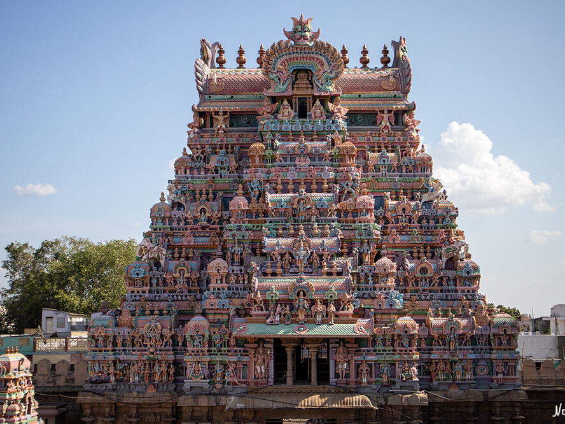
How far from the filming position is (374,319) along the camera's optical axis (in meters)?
24.8

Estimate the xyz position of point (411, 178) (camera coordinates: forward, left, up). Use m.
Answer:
(29.75, -5.73, 1.49)

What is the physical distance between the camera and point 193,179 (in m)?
29.9

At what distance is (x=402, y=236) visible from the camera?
28.4 meters

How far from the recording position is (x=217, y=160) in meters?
30.1

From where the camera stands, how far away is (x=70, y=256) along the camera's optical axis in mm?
54547

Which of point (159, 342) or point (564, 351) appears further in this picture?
point (564, 351)

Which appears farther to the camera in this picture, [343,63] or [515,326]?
[343,63]

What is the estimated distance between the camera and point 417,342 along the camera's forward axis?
25085 millimetres

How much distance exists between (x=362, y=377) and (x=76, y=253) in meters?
35.5

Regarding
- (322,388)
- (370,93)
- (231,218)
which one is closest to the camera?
(322,388)

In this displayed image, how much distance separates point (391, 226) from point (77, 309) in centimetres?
3125

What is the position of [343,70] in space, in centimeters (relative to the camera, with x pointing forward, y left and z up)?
(3099, -281, 652)

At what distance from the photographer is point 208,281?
27.4m

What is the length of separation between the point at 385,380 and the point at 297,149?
10201 mm

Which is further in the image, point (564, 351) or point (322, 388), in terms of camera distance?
point (564, 351)

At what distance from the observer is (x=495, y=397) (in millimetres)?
24672

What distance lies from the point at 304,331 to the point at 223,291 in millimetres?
4061

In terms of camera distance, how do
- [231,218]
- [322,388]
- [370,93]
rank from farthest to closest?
[370,93] → [231,218] → [322,388]

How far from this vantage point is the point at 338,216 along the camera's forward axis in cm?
2726

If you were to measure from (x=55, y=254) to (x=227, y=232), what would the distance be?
35.1 meters

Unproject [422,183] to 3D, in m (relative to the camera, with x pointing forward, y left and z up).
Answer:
(29.53, -6.16, 1.28)

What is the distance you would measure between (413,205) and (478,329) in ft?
20.3
